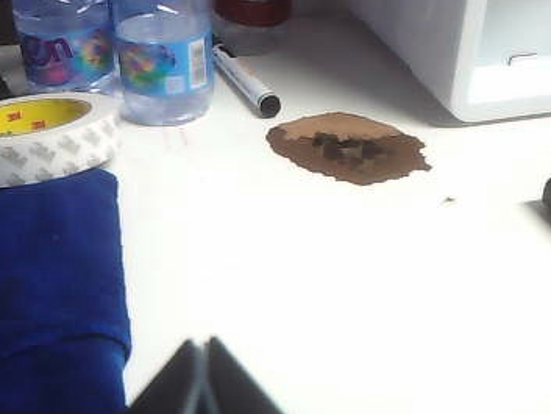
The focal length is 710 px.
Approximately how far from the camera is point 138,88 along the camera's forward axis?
1.531 feet

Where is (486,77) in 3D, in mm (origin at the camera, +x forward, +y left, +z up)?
(485, -138, 86)

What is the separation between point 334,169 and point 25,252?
18.9cm

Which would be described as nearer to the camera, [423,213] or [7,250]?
[7,250]

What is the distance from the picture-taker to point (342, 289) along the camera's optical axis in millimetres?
343

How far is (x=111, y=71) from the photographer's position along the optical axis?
49.4cm

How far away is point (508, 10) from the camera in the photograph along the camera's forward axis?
18.71 inches

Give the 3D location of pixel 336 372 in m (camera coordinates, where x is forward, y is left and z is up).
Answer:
(0.303, -0.025, -0.069)

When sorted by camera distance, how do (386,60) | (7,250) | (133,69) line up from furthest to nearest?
(386,60) > (133,69) > (7,250)

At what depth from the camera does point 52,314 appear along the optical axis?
302 millimetres

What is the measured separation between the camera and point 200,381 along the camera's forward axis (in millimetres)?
87

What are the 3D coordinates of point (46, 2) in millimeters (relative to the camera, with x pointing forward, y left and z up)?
(453, 151, 135)

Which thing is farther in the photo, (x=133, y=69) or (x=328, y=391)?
(x=133, y=69)

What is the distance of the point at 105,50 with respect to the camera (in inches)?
18.95

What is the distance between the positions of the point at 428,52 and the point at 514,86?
0.192 feet

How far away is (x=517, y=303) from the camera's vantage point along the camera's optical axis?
0.336 metres

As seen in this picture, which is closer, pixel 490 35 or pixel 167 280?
pixel 167 280

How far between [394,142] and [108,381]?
252 mm

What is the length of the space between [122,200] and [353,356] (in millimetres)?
169

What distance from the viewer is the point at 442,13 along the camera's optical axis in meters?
0.455

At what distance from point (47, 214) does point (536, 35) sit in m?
0.342

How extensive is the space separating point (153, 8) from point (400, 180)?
0.185 meters

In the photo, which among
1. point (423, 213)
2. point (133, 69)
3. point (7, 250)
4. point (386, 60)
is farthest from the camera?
point (386, 60)
